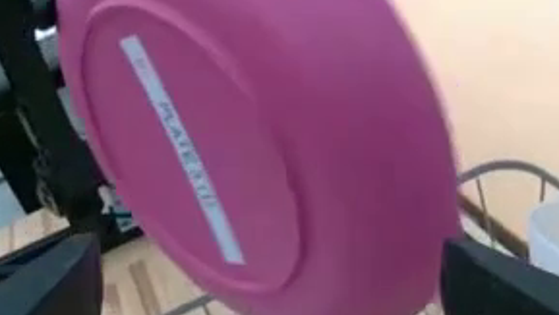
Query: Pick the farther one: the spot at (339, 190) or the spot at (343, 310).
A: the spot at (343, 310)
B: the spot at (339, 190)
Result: A
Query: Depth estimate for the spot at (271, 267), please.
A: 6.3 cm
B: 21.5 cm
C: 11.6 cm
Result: B
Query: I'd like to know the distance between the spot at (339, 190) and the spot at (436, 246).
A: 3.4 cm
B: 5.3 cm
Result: A
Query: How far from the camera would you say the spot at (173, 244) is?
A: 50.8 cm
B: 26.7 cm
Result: B
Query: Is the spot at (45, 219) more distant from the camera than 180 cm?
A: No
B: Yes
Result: A
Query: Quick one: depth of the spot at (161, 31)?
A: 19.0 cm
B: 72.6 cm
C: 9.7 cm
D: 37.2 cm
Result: A
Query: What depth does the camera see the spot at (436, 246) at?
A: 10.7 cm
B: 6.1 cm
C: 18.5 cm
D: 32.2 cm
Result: C
